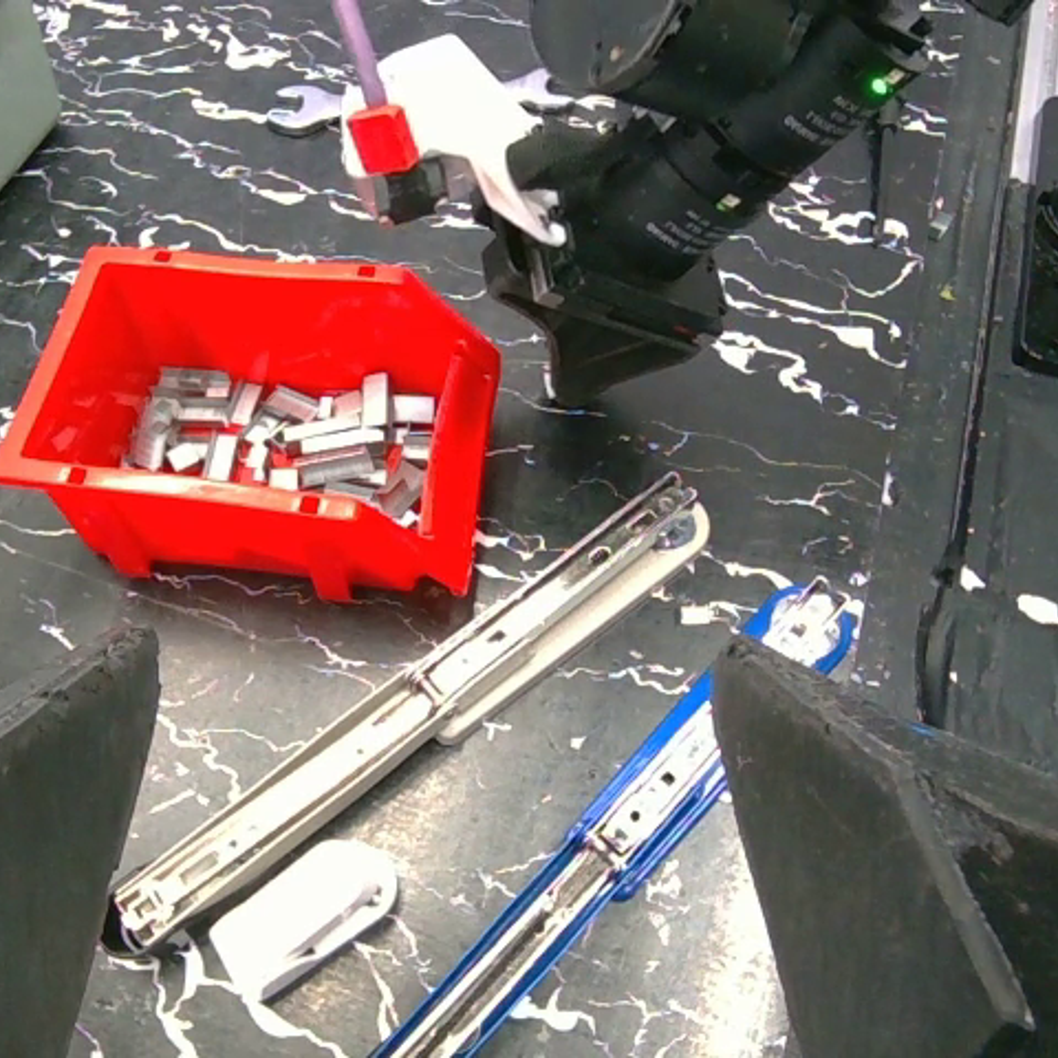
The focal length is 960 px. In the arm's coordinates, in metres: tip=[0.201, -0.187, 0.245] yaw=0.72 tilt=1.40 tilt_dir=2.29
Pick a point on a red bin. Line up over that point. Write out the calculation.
Red bin: pixel (289, 325)
Where the gripper would land: (456, 903)
Gap right in the image ~ -0.072 m
Gap up in the image ~ 0.236 m
Image right, in the arm's axes = (cos(yaw), sin(yaw)) = (cos(0.72), sin(0.72)) = (0.752, 0.659)
Image up, in the arm's axes = (-sin(yaw), cos(yaw)) = (-0.659, 0.752)
Move = gap right * image right + gap up * image up = -0.072 * (0.752, 0.659) + 0.236 * (-0.659, 0.752) = (-0.210, 0.130) m
Target = tip + move = (0.201, -0.187) + (-0.210, 0.130) = (-0.009, -0.057) m
Distance to move = sqrt((-0.210)**2 + 0.130**2) = 0.247 m
Lined up already (within 0.02 m)? 0.247 >= 0.02, so no
